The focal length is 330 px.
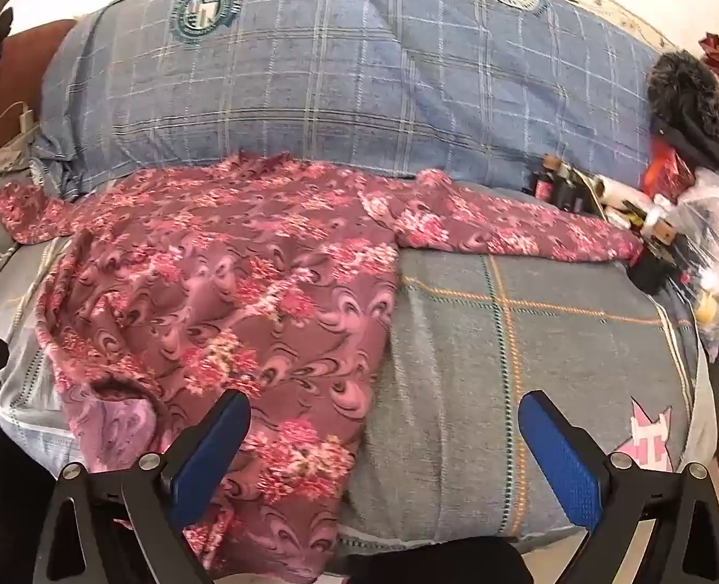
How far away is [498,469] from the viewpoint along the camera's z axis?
0.176 metres

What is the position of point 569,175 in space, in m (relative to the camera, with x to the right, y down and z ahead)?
(0.351, -0.201, 0.439)

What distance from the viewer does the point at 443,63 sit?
0.421 m

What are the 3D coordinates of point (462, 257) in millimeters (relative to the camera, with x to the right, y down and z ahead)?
(98, -33, 301)

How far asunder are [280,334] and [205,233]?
0.141m

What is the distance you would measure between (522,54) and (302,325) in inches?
22.48

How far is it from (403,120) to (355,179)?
0.542 ft

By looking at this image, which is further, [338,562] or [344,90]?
[344,90]

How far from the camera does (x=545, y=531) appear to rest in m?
0.162

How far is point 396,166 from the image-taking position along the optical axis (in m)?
0.501

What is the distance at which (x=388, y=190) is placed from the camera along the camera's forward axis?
37.0 centimetres

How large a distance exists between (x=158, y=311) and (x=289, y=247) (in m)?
0.132

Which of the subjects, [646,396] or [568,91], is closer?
[646,396]

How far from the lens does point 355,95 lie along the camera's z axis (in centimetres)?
45.0

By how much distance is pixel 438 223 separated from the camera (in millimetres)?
316

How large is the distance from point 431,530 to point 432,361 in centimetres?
11.8

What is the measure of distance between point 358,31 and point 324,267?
16.56 inches

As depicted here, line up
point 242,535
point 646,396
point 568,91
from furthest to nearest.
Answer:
point 568,91
point 646,396
point 242,535

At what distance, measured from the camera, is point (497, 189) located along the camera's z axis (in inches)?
18.81

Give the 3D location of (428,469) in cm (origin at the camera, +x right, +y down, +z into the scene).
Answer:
(4.1, 11.0, 17.6)

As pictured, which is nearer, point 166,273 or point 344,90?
point 166,273

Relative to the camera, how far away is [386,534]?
160mm

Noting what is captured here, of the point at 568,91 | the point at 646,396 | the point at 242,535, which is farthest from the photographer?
the point at 568,91
